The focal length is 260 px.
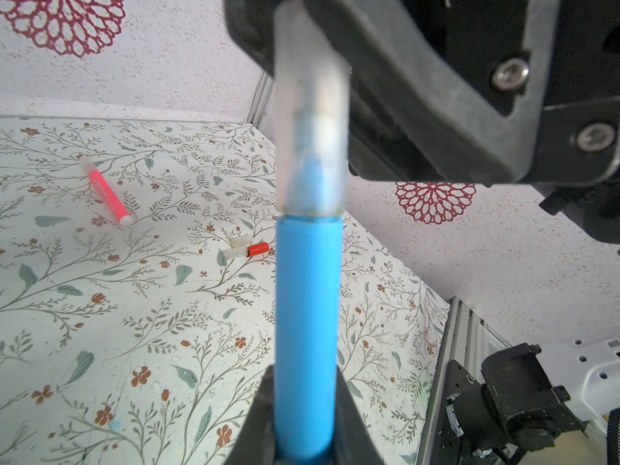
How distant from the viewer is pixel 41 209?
1.021 ft

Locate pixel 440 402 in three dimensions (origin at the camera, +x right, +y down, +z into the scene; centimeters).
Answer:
(19.7, 23.9, 39.9)

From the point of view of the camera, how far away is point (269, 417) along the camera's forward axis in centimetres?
6.6

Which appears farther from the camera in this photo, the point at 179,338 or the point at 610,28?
the point at 179,338

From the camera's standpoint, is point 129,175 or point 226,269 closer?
point 226,269

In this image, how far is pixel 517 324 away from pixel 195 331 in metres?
0.667

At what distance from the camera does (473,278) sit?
614 mm

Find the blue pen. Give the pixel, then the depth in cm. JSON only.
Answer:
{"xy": [305, 322], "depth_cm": 5.7}

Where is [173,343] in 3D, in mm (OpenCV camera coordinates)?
(-149, 113, 283)

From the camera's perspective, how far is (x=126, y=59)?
0.483m

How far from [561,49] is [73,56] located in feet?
2.058

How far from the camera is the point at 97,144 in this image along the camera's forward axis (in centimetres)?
42.7

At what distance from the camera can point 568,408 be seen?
0.914 feet

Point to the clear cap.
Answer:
[312, 120]

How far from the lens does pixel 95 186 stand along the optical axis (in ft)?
1.188

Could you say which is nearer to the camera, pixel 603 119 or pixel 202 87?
pixel 603 119

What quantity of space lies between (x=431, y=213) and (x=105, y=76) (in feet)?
2.369

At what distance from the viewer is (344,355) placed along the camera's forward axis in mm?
380

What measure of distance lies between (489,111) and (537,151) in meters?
0.025
